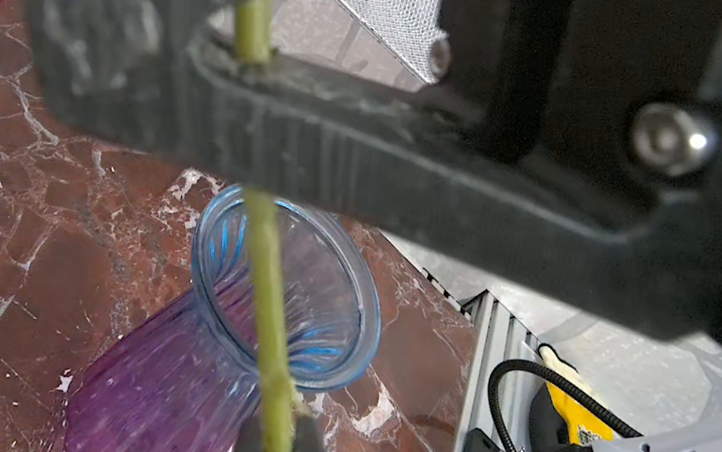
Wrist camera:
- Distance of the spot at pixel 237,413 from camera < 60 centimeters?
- yep
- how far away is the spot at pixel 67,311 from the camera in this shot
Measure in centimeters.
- about 37.7 centimeters
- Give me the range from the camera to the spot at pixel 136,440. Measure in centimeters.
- about 29.2 centimeters
